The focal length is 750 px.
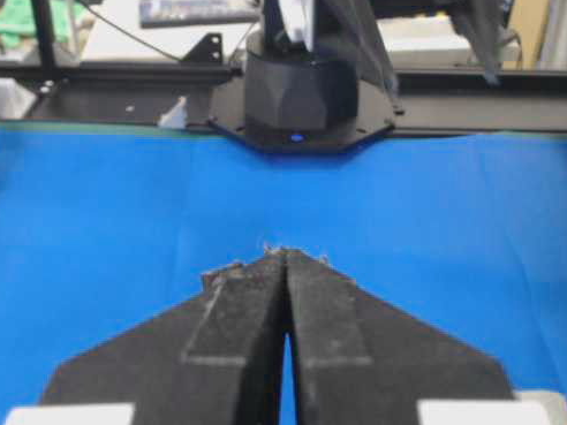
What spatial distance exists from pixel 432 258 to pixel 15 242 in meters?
0.353

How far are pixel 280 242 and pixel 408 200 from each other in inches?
5.48

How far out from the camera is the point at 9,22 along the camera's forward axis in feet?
8.510

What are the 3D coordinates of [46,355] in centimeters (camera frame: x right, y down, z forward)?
(-16.5, 10.0, 52.3)

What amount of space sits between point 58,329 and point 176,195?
0.199 m

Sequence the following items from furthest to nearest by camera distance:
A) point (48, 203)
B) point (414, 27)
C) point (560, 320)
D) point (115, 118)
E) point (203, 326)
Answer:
point (414, 27) → point (115, 118) → point (48, 203) → point (560, 320) → point (203, 326)

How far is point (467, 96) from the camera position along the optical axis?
36.06 inches

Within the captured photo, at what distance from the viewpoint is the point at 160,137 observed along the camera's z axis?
80.3cm

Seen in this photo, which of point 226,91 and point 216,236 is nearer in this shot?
point 216,236

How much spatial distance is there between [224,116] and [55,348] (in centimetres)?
36.2

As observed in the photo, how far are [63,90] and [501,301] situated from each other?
1.923 ft

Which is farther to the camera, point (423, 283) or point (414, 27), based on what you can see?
point (414, 27)

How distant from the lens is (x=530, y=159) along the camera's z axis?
2.538ft

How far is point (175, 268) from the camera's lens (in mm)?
609

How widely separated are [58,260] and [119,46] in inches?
21.42

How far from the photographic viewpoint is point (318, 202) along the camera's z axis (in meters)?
0.698

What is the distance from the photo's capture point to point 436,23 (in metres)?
1.173

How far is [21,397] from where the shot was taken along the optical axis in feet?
1.606

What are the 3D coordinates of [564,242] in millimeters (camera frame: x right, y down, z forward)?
(245, 26, 650)

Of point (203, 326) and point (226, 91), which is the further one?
point (226, 91)

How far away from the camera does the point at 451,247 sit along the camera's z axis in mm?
640

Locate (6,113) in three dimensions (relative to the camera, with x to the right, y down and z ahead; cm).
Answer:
(-34.5, -12.3, 94.3)

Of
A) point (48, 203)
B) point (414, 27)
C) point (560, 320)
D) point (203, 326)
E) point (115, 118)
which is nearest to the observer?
point (203, 326)
